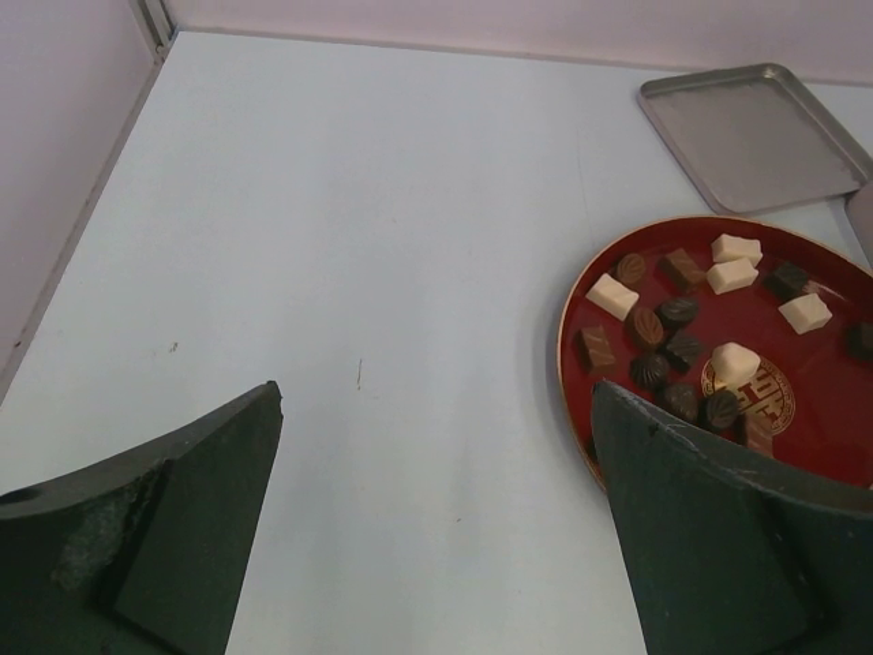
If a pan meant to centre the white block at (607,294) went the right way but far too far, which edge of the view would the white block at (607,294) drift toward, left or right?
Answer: left
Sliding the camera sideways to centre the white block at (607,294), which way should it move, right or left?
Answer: right
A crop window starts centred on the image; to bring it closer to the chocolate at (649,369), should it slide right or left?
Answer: right
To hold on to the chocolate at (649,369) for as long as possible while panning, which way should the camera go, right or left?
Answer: right
